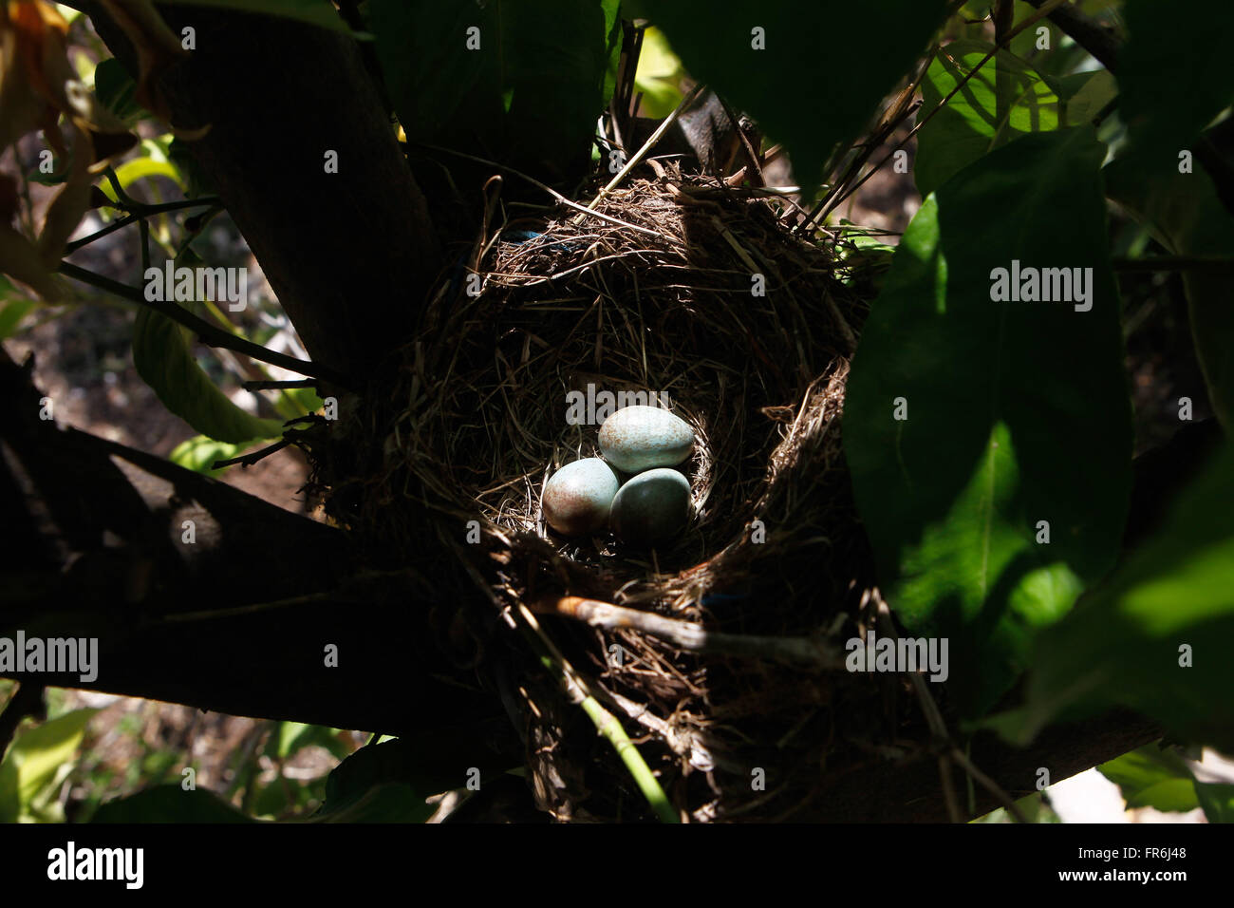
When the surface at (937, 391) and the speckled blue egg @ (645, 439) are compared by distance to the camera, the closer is the surface at (937, 391).
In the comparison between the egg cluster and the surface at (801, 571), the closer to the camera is the surface at (801, 571).
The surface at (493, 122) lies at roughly 31.5 centimeters from the camera.
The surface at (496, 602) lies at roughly 27.5 centimeters from the camera.
